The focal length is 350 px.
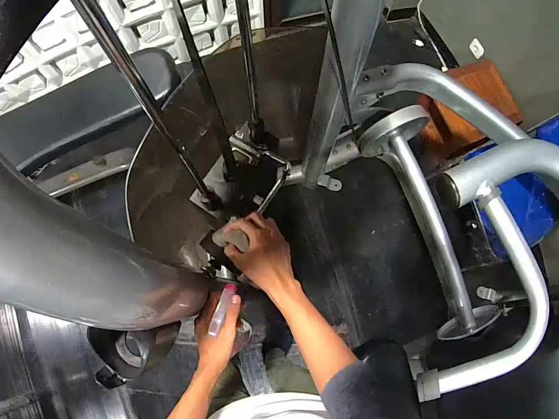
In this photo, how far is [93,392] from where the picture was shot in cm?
120.1

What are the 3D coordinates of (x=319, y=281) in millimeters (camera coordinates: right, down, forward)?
(169, 288, 1393)

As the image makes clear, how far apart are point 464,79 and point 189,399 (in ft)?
4.956

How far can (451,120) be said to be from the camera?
1.224 m

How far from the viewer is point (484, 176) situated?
1.331ft

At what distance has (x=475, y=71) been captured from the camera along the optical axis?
130.9 centimetres

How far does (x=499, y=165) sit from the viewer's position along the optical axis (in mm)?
405

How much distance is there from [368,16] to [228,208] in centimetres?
56.1

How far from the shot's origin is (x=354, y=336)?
1.326 m

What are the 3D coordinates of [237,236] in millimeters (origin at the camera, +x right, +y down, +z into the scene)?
(-68, 44, 569)

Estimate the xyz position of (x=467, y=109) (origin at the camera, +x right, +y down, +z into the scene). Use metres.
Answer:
(0.522, -0.255, 0.819)

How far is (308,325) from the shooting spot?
47.3 centimetres

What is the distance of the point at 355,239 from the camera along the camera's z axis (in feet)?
4.711

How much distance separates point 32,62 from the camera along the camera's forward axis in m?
1.121

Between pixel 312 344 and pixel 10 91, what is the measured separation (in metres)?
1.630
